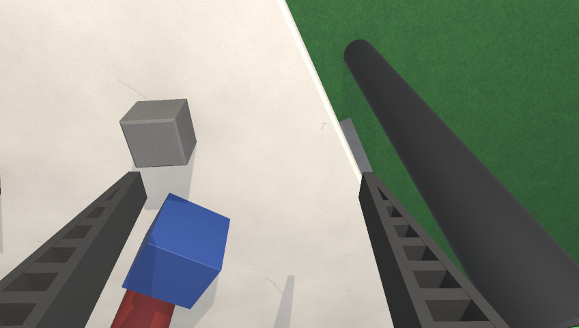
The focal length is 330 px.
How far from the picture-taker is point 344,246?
223 millimetres

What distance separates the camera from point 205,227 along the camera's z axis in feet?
0.62

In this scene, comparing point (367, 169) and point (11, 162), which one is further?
point (367, 169)

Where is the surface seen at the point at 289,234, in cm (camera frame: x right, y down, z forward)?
(0.0, 4.6, 21.5)

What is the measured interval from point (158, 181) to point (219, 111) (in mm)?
58

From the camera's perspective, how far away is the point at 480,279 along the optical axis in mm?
322

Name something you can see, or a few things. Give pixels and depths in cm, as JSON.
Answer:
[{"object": "cube", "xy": [159, 132], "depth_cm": 14.5}, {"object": "cylinder", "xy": [143, 312], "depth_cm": 21.5}, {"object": "block", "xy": [179, 253], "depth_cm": 16.7}]

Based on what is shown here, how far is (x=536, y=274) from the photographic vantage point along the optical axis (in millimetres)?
283

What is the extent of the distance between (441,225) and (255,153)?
31.1cm

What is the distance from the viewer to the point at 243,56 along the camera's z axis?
152 mm

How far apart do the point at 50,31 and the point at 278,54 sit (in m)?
0.10

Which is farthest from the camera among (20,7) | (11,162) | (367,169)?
(367,169)

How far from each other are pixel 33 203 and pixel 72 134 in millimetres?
60

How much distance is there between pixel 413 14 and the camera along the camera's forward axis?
3.073ft

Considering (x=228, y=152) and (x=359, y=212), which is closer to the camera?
(x=228, y=152)

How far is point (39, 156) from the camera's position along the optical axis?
0.18 m

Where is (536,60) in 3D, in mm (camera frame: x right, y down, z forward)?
(759, -318, 1020)

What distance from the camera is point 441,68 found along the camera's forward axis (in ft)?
3.36
